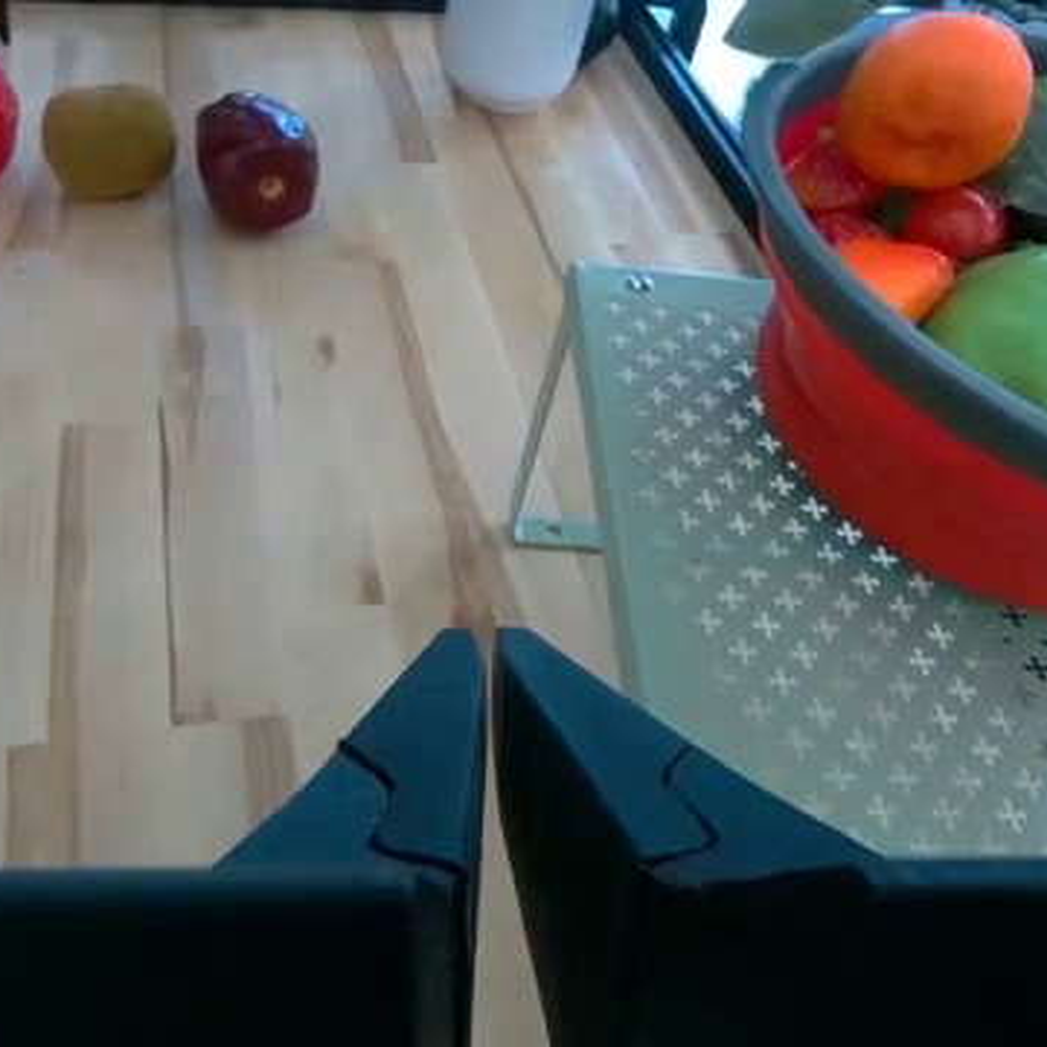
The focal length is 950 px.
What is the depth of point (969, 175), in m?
0.237
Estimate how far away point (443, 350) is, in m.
0.486
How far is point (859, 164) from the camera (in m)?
0.247
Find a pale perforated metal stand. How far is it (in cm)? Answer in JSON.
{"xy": [967, 725], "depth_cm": 22.5}
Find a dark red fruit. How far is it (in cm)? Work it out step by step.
Pixel: (955, 219)
Edges: (915, 203), (1003, 241)
Size in the image = √((1003 − 915)² + (241 − 203)²) = 96 px
Actual size ≈ 2.4 cm
Distance = focal length × actual size ÷ size in the image = 950 × 2.4 ÷ 96 = 23.8 cm
